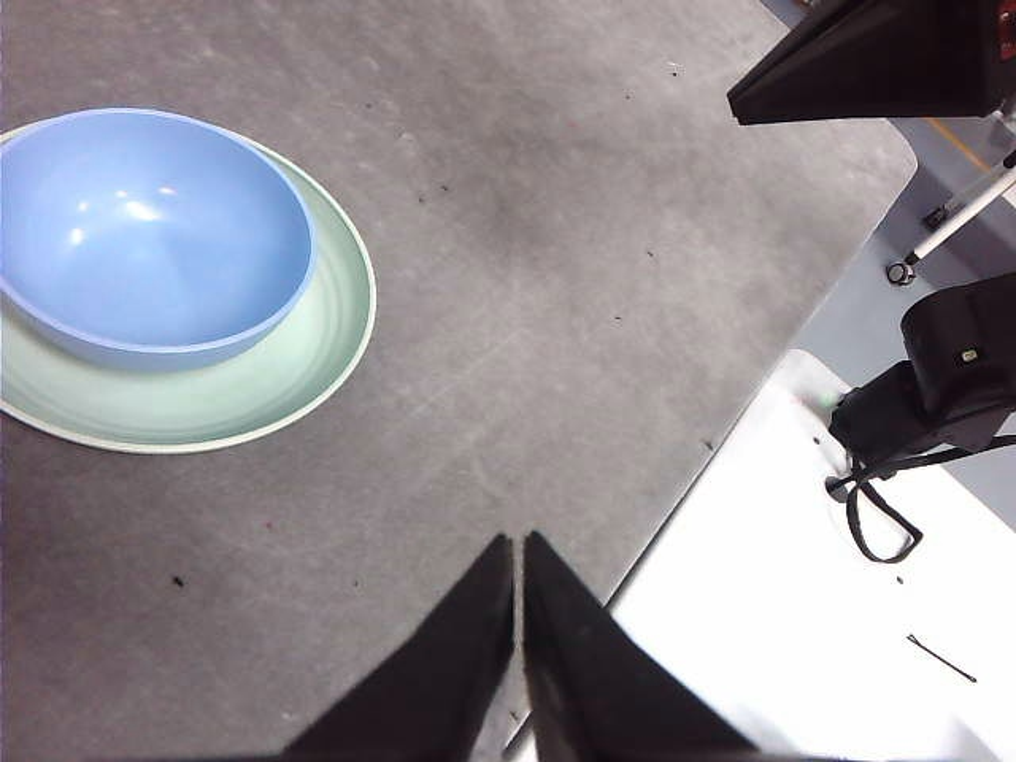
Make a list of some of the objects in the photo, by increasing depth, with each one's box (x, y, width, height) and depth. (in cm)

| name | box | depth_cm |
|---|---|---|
| light green plate | [0, 141, 376, 311] | 35.6 |
| blue bowl | [0, 108, 314, 263] | 36.4 |

